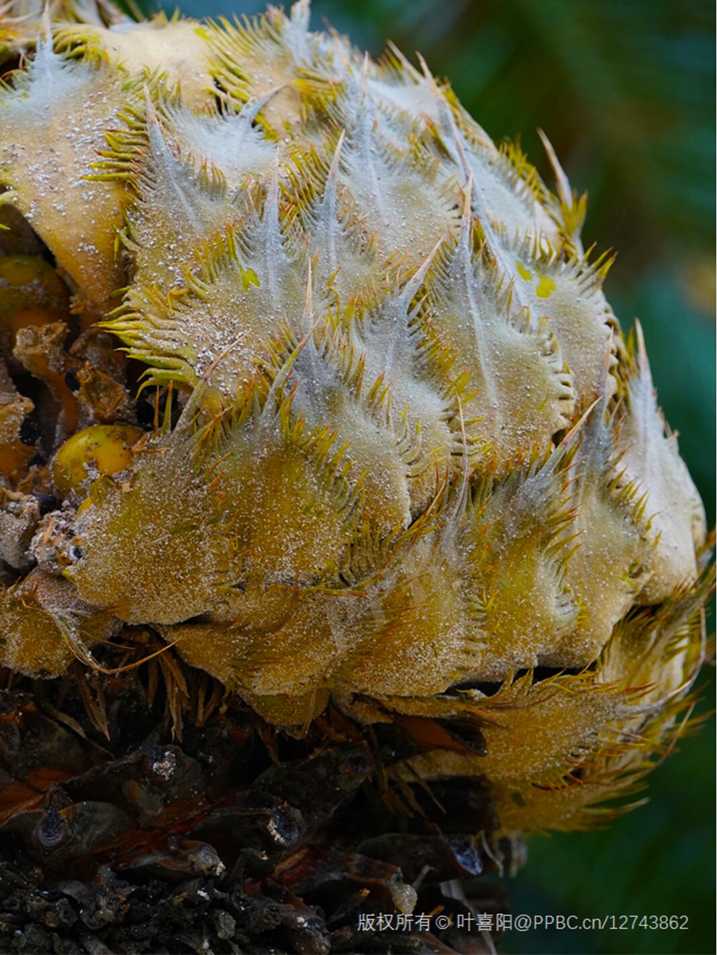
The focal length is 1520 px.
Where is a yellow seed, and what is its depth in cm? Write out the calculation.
Location: (94, 454)
Edge pixels: (53, 477), (139, 429)
Size in the image = sqrt((139 - 53)^2 + (477 - 429)^2) = 98 px
Actual size: about 2.6 cm
Distance = focal length * actual size / size in the image = 1520 * 2.6 / 98 = 40.3 cm
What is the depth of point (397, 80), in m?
0.493
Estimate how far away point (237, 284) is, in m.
0.395
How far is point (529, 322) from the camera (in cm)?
43.2
